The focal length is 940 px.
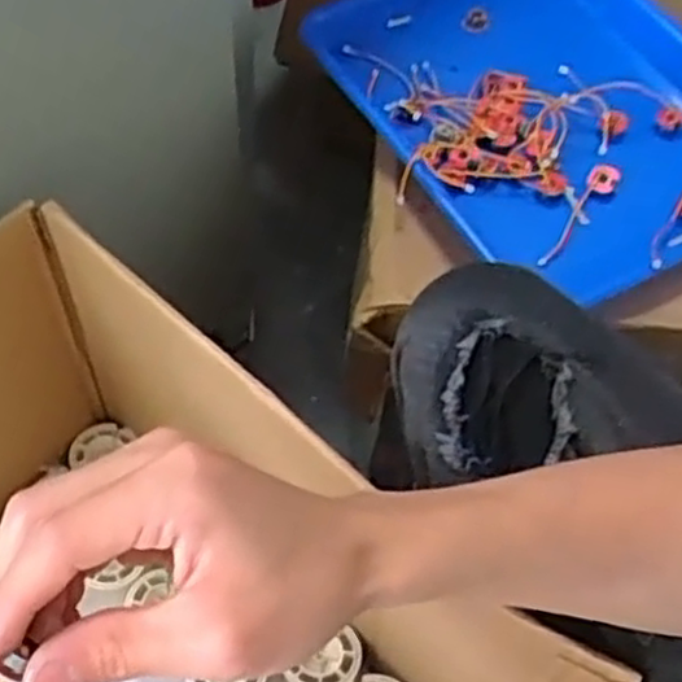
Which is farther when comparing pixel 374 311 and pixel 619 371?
pixel 374 311

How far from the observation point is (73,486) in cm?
27.6

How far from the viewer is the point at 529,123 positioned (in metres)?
0.74

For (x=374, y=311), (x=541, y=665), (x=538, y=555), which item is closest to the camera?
(x=538, y=555)

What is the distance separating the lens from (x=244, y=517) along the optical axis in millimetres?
270

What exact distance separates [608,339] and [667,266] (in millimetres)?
215

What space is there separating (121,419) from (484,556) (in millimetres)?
446

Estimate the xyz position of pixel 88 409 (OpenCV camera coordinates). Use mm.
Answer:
(-192, 52, 694)

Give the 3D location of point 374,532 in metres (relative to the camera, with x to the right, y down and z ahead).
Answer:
(0.010, 0.063, 0.309)

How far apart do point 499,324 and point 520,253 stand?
253mm

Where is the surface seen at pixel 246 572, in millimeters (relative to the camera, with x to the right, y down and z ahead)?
(-28, 68, 269)

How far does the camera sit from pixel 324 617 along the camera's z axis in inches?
11.22

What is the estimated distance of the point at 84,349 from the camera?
0.66 meters

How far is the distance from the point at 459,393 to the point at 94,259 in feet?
0.73

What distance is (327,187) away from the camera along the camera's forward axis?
125.7 centimetres

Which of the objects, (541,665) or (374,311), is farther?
(374,311)

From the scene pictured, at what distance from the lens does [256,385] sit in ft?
1.57

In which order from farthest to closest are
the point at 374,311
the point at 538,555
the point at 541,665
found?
the point at 374,311 → the point at 541,665 → the point at 538,555

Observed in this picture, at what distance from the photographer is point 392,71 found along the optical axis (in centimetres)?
77.7

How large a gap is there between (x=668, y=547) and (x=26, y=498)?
23.1 cm

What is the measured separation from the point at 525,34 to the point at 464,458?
480 millimetres

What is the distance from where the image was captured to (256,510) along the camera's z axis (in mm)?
273

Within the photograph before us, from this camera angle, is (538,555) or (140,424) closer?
(538,555)
